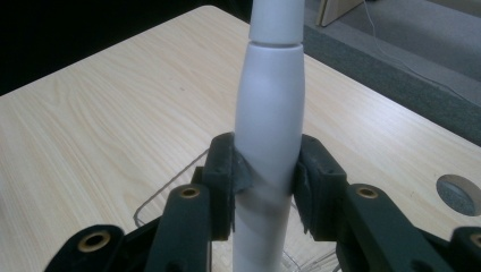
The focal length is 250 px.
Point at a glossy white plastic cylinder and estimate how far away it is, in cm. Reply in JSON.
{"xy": [269, 113], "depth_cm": 8.1}
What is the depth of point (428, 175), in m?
0.291
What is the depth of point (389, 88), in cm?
118.6
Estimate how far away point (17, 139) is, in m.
0.329
